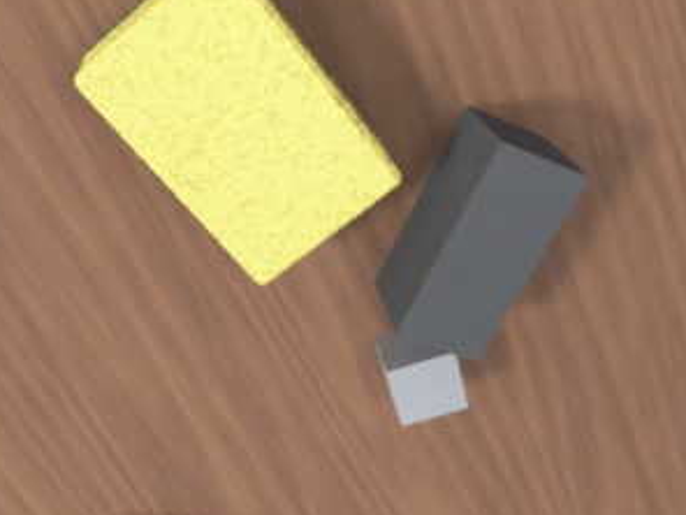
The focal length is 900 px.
(1) What's the camera depth reading for the sponge at 237,114? Tell me briefly.
Solution: Looks like 268 mm.
(2) Estimate, in the real 3D scene, the distance from the sponge at 237,114 to the block at 476,233. Tell me briefly.
Solution: About 84 mm.
(3) Camera distance of the block at 476,233? Tell me briefly.
Solution: The depth is 291 mm.
(4) Straight-line distance, pixel 269,513 to pixel 390,202? Tell me briefly.
Solution: 147 mm
(5) Is pixel 395,103 nearer the camera than pixel 269,513 is? True or false?
Solution: True.
(6) Distance from pixel 395,103 to pixel 422,291? Tell me briefly.
Solution: roughly 64 mm
